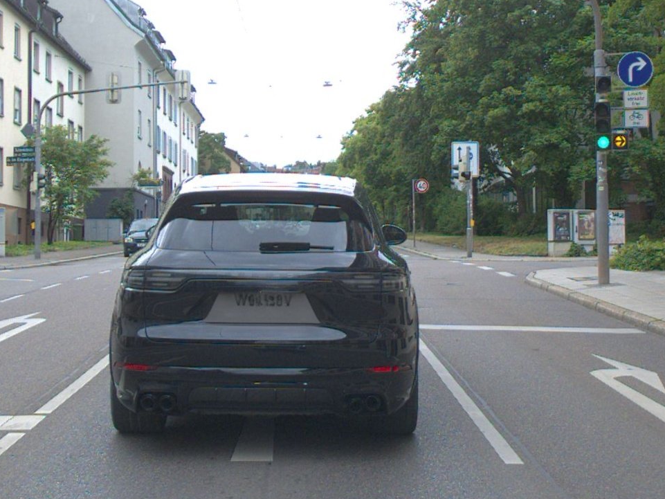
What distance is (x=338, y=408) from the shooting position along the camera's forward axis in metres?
6.50

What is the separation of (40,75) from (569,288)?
141 ft

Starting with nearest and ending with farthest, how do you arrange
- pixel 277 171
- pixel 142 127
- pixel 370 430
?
pixel 370 430 → pixel 277 171 → pixel 142 127

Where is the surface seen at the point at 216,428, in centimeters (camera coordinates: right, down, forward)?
(-67, 99, 654)

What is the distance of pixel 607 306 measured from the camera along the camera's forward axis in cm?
1632

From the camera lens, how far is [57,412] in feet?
26.4

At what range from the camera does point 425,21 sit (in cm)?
5368

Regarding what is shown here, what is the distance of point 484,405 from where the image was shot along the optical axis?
27.5 ft

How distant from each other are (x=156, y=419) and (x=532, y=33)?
38310mm

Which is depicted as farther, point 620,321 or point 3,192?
point 3,192

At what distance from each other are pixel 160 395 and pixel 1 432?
1516 mm

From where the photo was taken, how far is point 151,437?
6394mm

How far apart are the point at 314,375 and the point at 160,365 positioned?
92cm

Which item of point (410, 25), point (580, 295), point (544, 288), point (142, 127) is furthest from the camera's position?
point (142, 127)

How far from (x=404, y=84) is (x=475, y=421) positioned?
48.6 m

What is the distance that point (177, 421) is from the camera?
654 cm

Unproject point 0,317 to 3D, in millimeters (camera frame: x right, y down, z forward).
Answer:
(-4614, 898, 15610)

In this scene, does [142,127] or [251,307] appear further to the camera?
[142,127]

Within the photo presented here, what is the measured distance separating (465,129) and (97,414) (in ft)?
119

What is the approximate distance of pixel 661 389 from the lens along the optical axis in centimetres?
930

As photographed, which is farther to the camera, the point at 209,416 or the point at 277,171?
the point at 277,171

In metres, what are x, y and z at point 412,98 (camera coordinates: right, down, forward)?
(3.96, -7.15, 55.39)

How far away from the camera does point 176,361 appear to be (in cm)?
650
